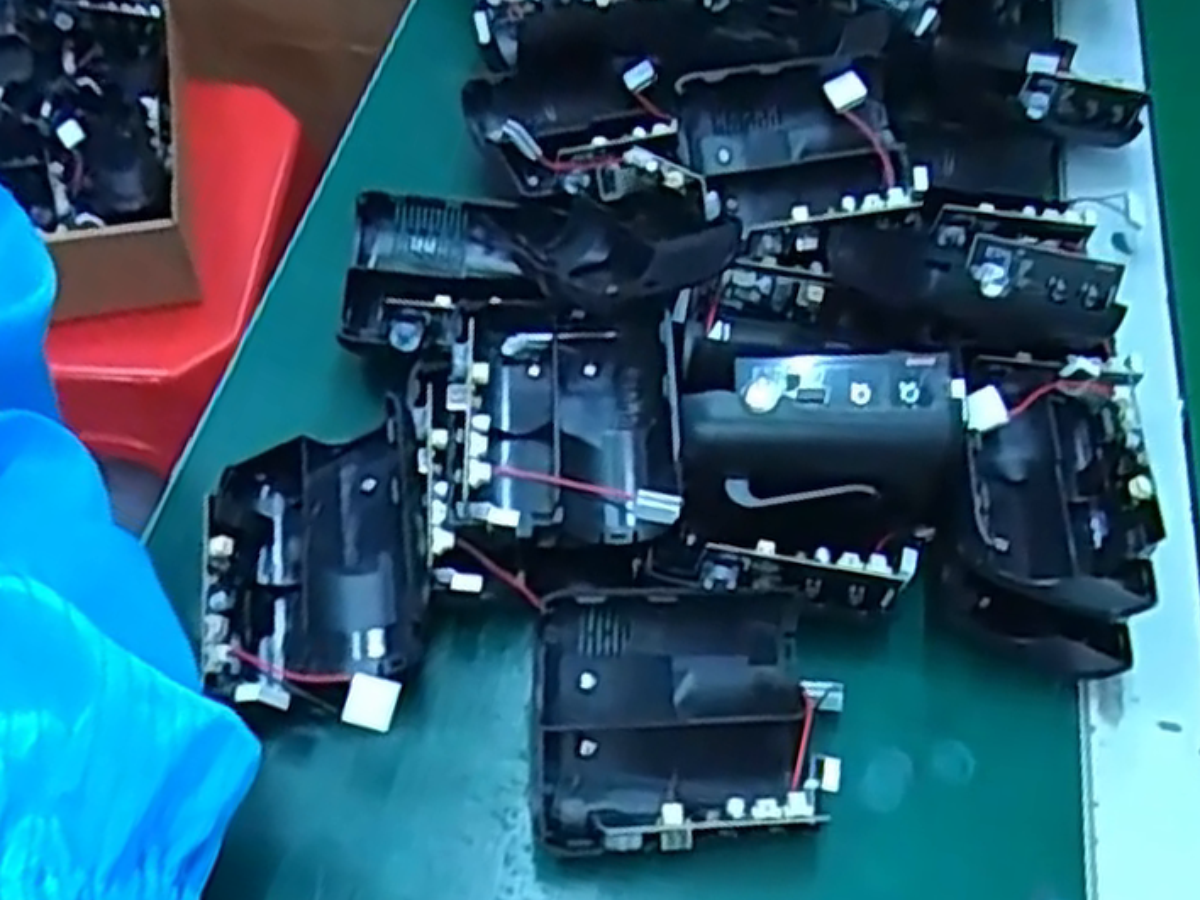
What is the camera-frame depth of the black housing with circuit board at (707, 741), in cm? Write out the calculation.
Opposite edges: (532, 708), (841, 708)
Physical size across the view: about 8.6 cm
Size in pixels = 841 - 532 = 309 px
Focal length: about 1150 px
Distance from the camera = focal length * physical size / size in pixels = 1150 * 8.6 / 309 = 32.0 cm
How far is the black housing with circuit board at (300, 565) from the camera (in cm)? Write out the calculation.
Opposite edges: (391, 400), (388, 729)
Physical size across the view: about 9.7 cm
Size in pixels = sqrt((391 - 388)^2 + (729 - 400)^2) = 329 px
Distance from the camera = focal length * physical size / size in pixels = 1150 * 9.7 / 329 = 33.9 cm
